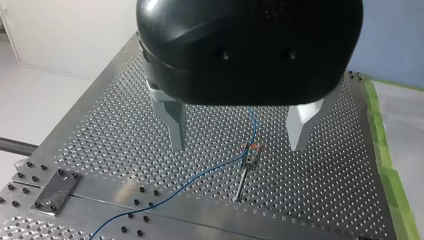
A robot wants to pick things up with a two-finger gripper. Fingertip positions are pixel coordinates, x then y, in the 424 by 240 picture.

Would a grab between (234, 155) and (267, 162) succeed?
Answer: Yes

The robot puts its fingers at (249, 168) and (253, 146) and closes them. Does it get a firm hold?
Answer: Yes

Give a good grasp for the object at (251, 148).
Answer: [[242, 144], [258, 170]]

